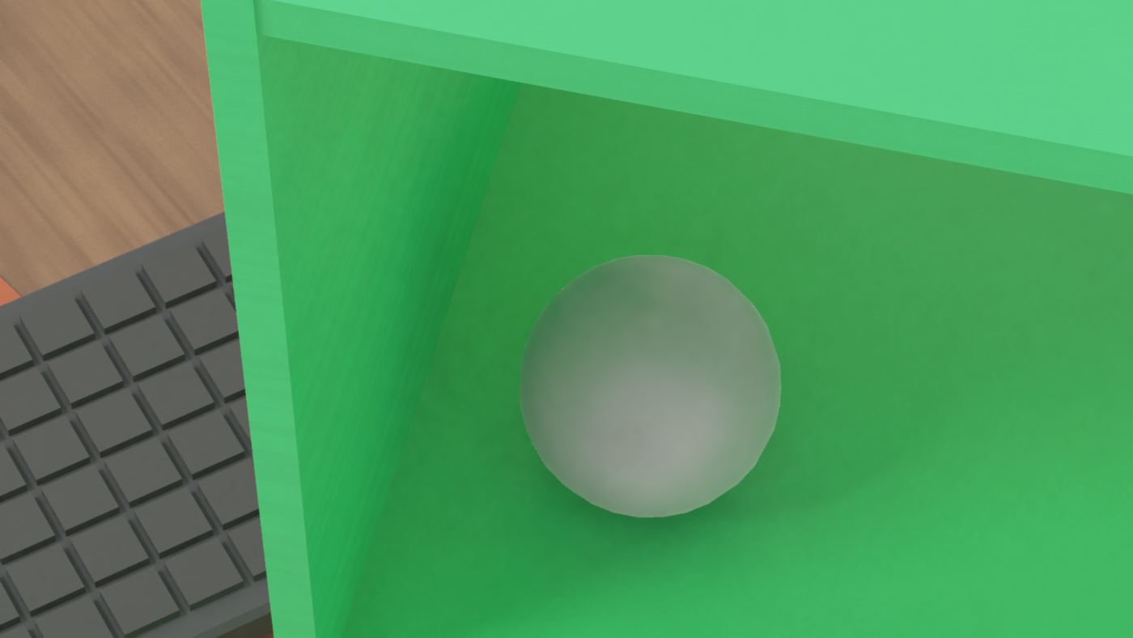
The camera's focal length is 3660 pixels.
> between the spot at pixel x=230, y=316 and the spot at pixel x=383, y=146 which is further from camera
The spot at pixel x=230, y=316
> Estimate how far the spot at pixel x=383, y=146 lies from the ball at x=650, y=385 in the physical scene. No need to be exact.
0.06 m
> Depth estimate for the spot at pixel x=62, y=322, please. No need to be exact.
1.03 m
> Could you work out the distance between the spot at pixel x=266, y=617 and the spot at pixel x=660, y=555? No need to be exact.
0.39 m
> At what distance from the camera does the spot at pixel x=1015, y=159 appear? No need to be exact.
0.44 m
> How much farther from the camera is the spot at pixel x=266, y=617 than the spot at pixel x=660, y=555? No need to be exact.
0.38 m
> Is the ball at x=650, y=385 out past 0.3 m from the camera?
Yes
